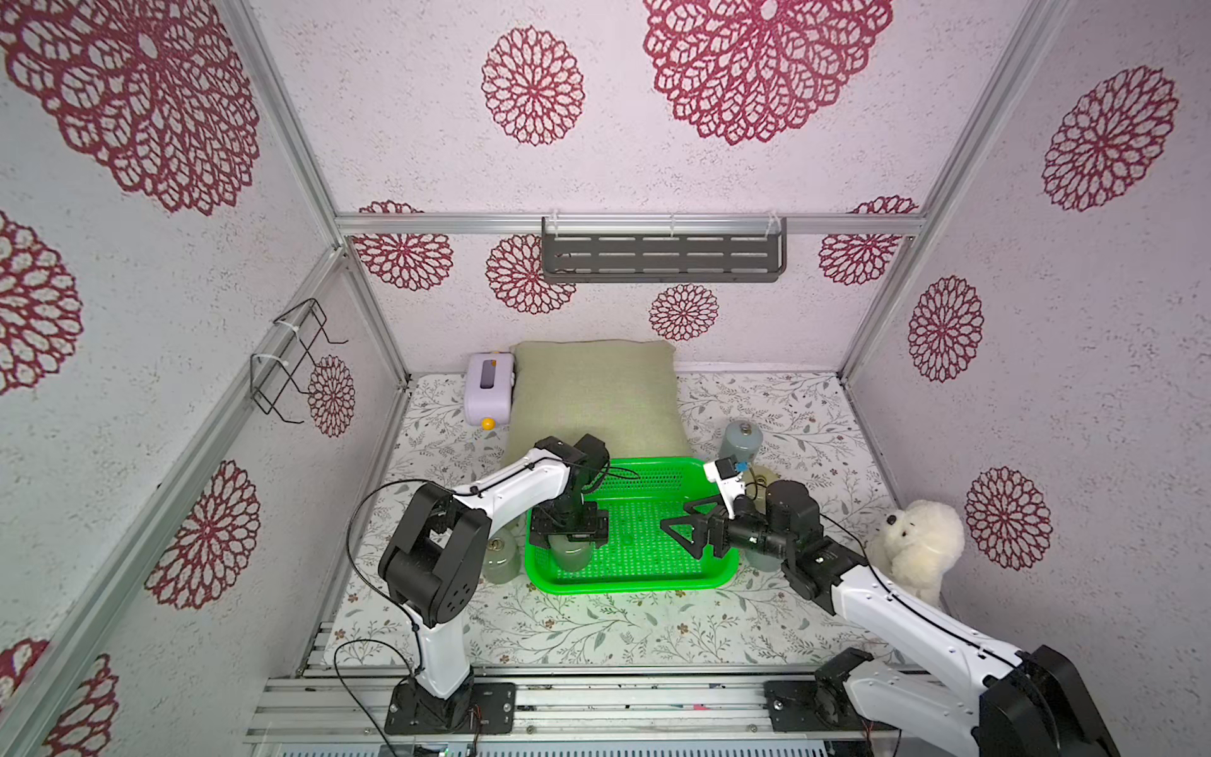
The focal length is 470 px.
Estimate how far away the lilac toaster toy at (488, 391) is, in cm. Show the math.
True size ~ 11.6 cm
Opposite edges: (463, 391), (514, 391)
Size in pixels = 514 - 463 = 51 px
Distance from the camera = focal length * true size / size in pixels = 470 * 11.6 / 51 = 106.9 cm
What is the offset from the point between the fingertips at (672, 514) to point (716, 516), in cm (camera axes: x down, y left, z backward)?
-1.5, -5.1, 9.0
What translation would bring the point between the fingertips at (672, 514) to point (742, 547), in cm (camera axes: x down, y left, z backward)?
3.4, -9.4, 7.8
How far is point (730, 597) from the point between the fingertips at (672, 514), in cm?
23.0
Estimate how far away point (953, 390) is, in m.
0.918
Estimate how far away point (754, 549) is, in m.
0.694
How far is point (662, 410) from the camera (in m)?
1.008
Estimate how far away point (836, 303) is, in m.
1.135
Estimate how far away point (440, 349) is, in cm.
121.8
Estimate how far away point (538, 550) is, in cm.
84.3
